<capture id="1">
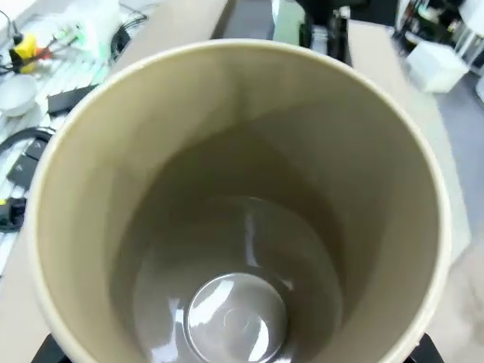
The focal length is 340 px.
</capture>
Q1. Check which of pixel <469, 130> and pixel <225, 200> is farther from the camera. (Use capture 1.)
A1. Pixel <469, 130>.

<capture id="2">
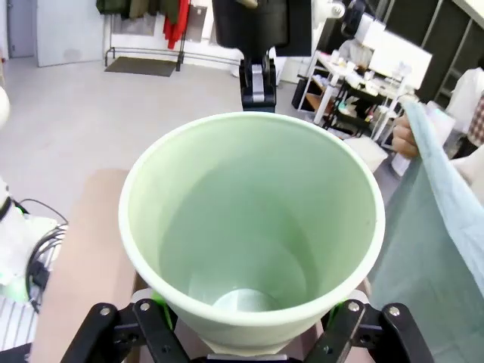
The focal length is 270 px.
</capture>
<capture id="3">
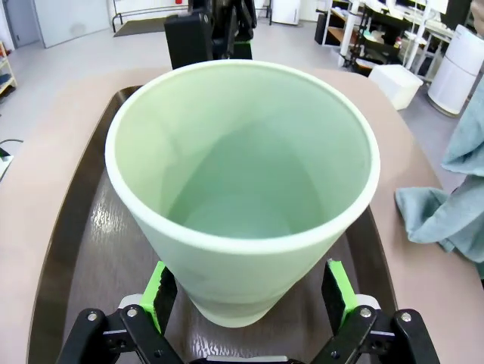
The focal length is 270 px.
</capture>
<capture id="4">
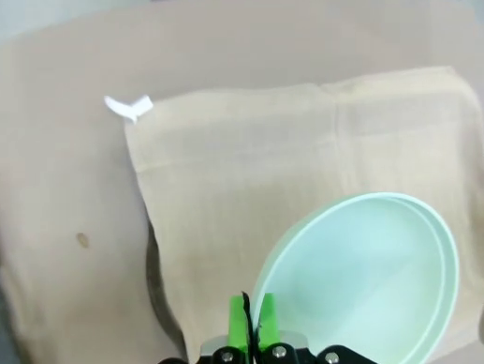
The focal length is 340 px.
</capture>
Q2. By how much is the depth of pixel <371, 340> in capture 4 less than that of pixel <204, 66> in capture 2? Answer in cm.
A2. 339.3 cm.

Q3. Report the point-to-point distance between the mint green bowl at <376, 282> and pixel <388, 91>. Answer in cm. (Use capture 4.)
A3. 27.1 cm.

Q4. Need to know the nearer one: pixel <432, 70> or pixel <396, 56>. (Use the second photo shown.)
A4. Pixel <396, 56>.

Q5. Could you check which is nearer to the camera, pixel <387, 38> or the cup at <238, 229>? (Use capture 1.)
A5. The cup at <238, 229>.

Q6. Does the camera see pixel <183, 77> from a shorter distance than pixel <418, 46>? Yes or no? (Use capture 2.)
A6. No.

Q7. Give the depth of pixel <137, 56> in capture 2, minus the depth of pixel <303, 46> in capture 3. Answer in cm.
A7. 71.4 cm.

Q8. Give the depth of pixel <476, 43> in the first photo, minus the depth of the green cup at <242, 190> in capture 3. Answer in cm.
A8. 235.6 cm.

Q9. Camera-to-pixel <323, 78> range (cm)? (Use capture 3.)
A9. 41.8 cm.

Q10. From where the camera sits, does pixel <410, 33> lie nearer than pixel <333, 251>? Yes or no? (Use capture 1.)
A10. No.

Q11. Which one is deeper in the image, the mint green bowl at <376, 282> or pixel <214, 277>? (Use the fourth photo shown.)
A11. Pixel <214, 277>.

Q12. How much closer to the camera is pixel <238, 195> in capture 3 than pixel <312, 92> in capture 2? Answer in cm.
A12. 291.6 cm.

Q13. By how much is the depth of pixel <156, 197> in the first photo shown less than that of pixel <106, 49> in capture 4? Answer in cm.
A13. 18.8 cm.

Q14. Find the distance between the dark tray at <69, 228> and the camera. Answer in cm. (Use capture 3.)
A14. 21.3 cm.

